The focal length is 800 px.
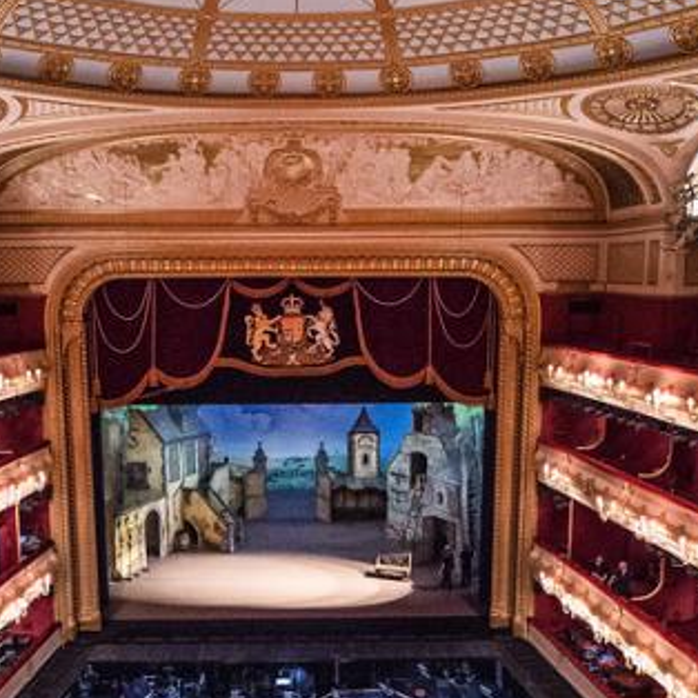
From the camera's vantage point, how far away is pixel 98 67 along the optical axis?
33.0 feet

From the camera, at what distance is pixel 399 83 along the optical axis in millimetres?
10589

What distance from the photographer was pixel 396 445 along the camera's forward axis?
19.6m

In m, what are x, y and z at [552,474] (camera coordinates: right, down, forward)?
(3.60, 2.26, 14.38)

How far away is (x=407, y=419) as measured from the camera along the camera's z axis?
19671 millimetres

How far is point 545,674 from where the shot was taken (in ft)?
44.9

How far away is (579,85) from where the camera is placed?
1035cm

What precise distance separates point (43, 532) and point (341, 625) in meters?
5.90

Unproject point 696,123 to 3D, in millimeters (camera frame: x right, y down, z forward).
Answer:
(4755, -3080, 11506)

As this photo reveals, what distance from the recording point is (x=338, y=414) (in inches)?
775

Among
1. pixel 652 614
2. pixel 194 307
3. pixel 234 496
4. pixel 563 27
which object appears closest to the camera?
pixel 563 27

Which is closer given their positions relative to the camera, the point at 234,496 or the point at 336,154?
the point at 336,154

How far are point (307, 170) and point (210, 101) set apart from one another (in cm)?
323

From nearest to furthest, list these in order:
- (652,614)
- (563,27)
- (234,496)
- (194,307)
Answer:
(563,27)
(652,614)
(194,307)
(234,496)

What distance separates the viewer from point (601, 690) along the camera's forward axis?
12.4 m

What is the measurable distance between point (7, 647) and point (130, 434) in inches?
240

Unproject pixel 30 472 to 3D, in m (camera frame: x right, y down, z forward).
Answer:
(-5.64, 2.18, 13.60)

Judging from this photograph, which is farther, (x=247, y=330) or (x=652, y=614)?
(x=247, y=330)

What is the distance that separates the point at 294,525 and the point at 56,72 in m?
12.9

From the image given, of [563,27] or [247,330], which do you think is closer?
[563,27]

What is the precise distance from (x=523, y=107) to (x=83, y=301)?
8.21m

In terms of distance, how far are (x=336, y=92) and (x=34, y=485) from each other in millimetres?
8473

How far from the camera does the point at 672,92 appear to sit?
1088 centimetres
